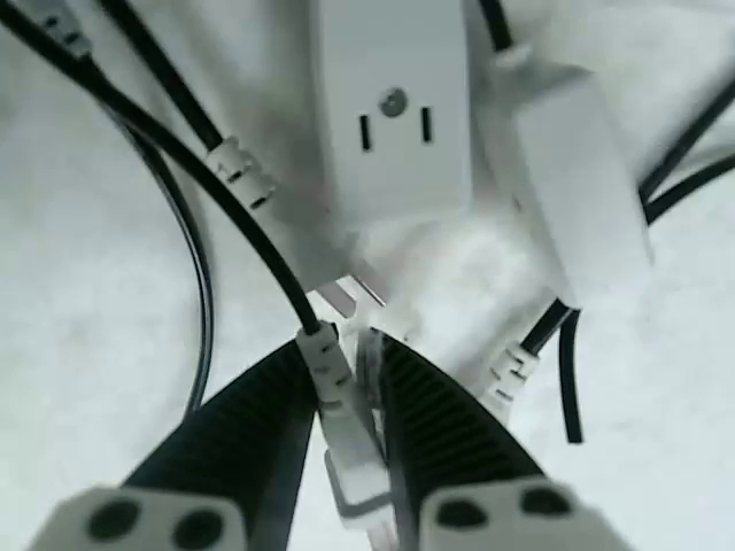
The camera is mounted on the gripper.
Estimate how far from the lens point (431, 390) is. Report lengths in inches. 4.3 inches.
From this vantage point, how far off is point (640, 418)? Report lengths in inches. Approximately 6.6 inches.
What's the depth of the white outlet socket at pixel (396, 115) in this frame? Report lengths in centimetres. About 10.2 centimetres from the camera.
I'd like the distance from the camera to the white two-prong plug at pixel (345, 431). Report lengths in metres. About 0.118 metres.
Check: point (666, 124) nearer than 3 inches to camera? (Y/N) N.
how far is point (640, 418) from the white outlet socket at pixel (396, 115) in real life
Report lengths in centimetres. They're about 13.0 centimetres apart.
